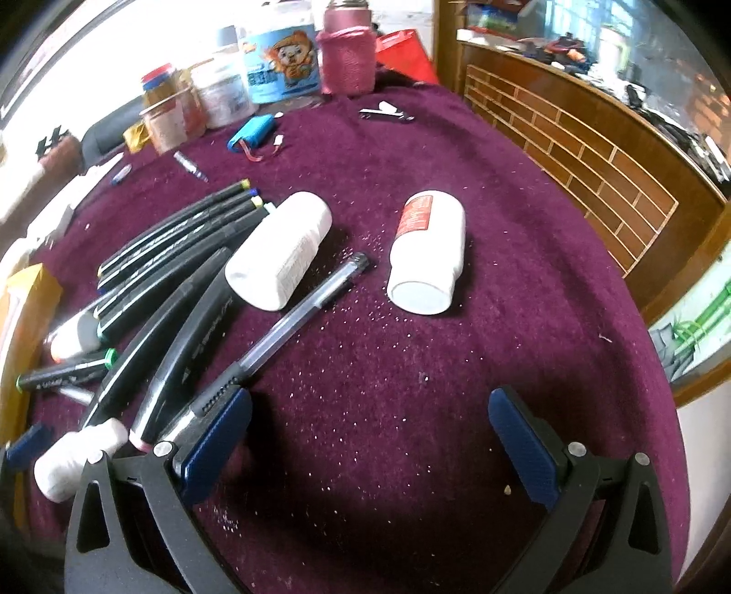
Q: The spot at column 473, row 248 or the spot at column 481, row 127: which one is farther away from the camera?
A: the spot at column 481, row 127
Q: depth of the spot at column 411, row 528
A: 3.3 inches
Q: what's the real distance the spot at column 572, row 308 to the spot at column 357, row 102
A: 12.9 inches
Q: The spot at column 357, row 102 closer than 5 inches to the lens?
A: no
